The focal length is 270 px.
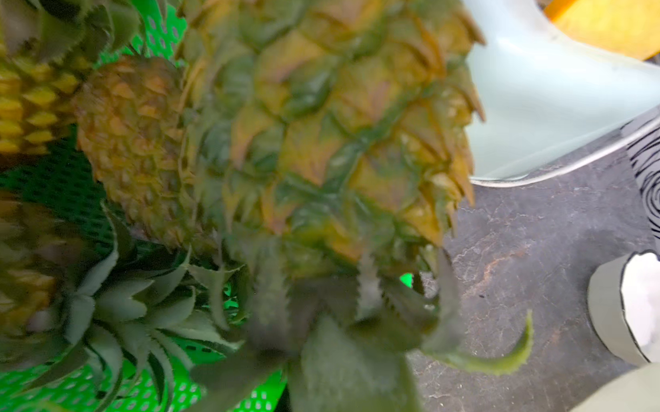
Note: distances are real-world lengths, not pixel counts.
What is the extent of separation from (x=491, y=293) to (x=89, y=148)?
0.38 m

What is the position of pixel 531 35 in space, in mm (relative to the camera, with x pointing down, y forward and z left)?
(-100, 168, -127)

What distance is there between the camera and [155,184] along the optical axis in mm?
154

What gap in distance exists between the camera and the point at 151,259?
6.52 inches

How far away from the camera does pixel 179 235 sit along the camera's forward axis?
0.16 metres

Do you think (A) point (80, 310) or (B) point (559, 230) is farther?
(B) point (559, 230)

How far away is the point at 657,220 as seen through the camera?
444 mm

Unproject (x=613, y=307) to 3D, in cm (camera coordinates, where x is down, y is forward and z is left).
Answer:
(11.4, 29.8, -33.7)

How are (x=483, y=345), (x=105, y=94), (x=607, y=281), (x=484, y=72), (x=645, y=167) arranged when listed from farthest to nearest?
(x=645, y=167) > (x=607, y=281) > (x=483, y=345) > (x=484, y=72) > (x=105, y=94)

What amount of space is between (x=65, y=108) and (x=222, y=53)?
0.17 m

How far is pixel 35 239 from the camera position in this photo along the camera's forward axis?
146 millimetres

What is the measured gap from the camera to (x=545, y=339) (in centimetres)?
29.9

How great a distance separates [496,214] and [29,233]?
0.41 meters

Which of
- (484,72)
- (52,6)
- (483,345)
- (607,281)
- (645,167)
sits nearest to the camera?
(52,6)

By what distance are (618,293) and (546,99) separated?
0.882ft

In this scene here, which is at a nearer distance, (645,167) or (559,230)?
(559,230)

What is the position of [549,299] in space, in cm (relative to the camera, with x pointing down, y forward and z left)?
(10.9, 31.7, -27.5)

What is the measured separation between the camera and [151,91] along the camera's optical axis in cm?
16.4

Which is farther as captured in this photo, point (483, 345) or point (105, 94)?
point (483, 345)

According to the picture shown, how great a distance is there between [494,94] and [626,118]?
138 millimetres

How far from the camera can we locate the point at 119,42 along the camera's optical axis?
0.16 m

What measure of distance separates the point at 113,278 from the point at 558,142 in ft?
1.19

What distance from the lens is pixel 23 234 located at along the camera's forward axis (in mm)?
144
